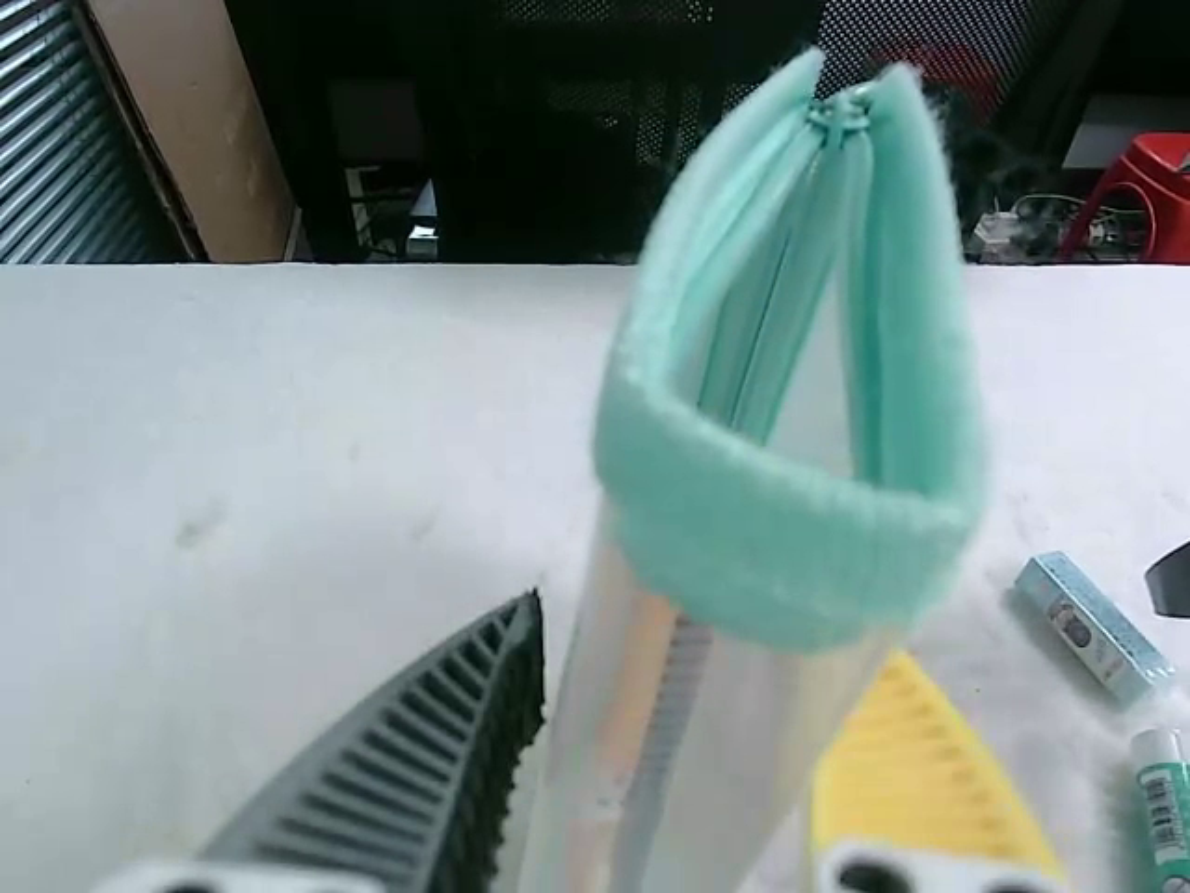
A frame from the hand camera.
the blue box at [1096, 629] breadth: 2cm
